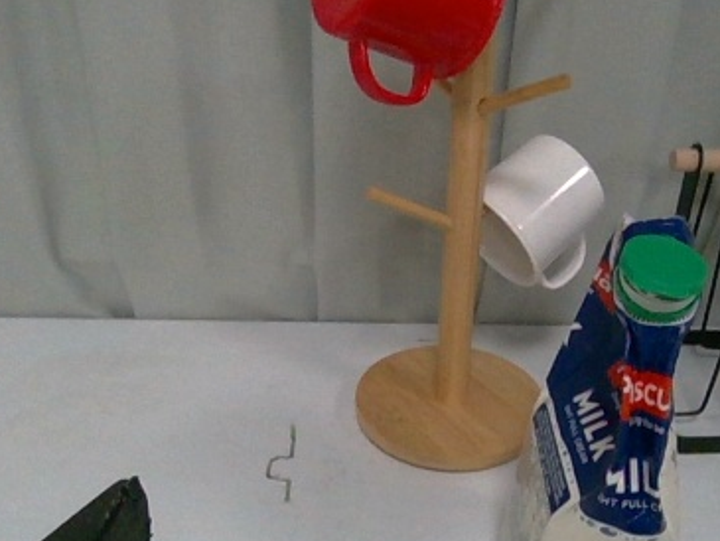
(1) Please compute the straight-line distance between the point at [517, 247] and the milk at [600, 486].
Solution: 20.7cm
(2) Give me the depth of the point at [356, 324].
Solution: 61.8cm
(3) Which is nearer in depth, the milk at [600, 486] or the point at [162, 310]?
Solution: The milk at [600, 486]
(4) Distance of the point at [713, 322] relative to the point at [356, 324]?
Solution: 27.3cm
